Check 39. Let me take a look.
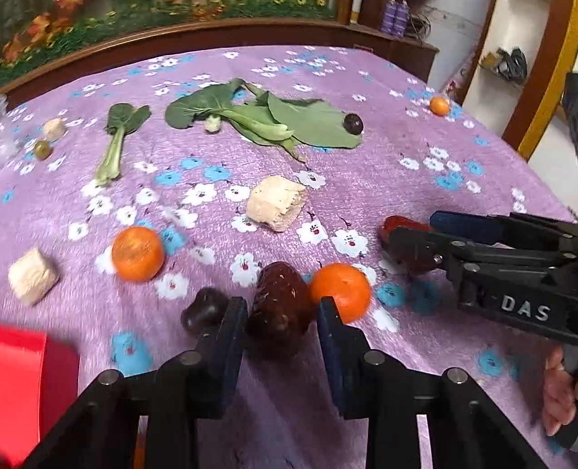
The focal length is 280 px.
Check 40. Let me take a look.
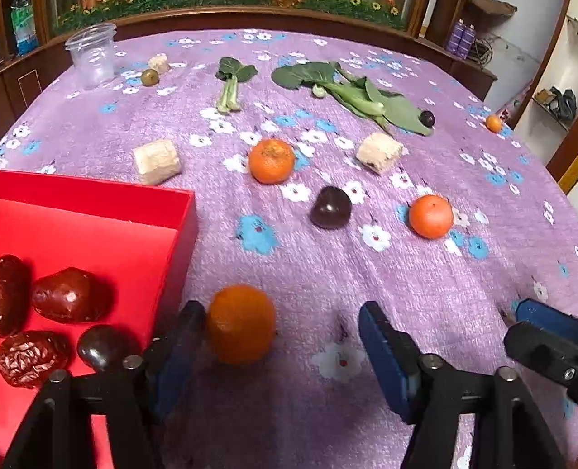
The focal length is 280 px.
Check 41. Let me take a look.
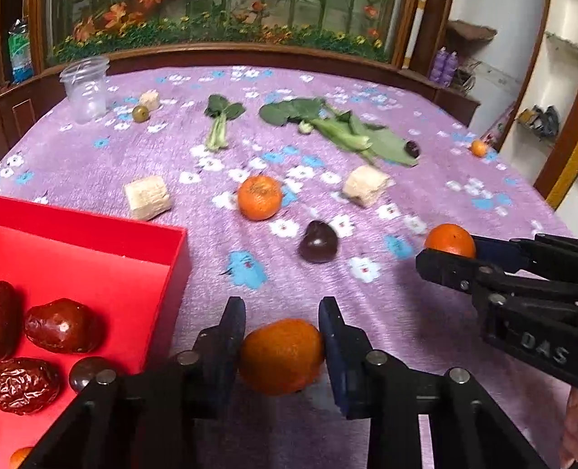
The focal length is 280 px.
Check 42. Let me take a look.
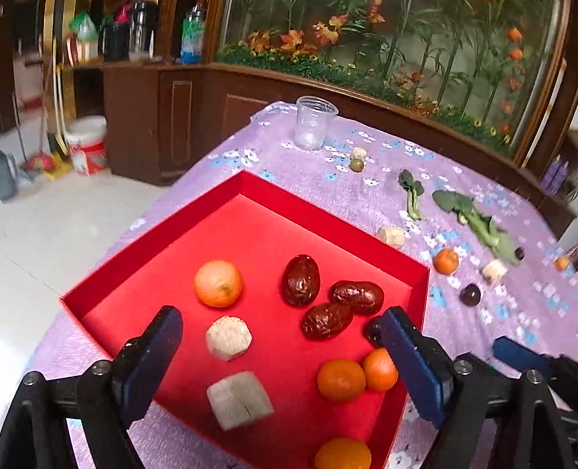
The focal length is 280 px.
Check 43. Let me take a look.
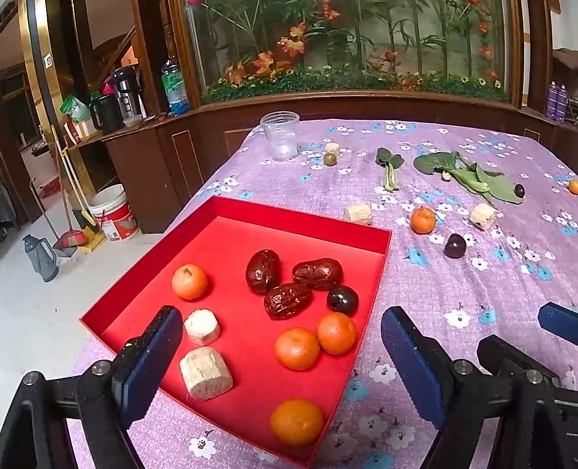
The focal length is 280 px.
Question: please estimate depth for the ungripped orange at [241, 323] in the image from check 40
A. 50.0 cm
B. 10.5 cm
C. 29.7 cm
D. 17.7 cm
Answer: B

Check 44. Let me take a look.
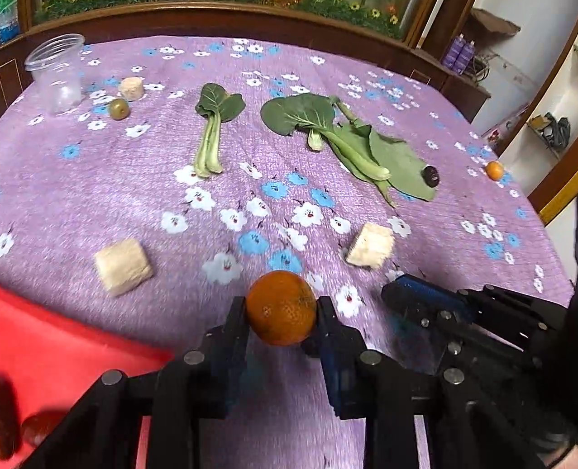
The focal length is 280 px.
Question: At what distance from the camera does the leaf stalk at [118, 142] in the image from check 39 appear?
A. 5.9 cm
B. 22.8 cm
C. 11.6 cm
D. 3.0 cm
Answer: B

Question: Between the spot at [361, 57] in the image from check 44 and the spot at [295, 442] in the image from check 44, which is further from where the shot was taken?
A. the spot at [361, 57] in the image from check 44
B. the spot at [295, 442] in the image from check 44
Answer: A

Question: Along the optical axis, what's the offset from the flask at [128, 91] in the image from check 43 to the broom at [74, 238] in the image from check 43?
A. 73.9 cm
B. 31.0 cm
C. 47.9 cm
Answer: B

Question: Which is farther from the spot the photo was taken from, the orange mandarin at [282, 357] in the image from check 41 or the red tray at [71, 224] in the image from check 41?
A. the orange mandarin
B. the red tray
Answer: B

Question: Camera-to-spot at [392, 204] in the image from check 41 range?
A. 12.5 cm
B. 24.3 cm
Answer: B

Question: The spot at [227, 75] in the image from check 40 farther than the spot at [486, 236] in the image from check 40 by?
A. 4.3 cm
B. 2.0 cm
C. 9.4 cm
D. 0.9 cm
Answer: C

